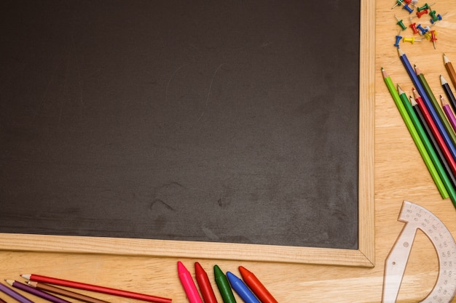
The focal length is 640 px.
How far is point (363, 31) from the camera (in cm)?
79.2
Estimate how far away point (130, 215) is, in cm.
74.5
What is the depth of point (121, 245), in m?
0.737
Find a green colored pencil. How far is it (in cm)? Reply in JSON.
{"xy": [415, 136], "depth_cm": 76.7}
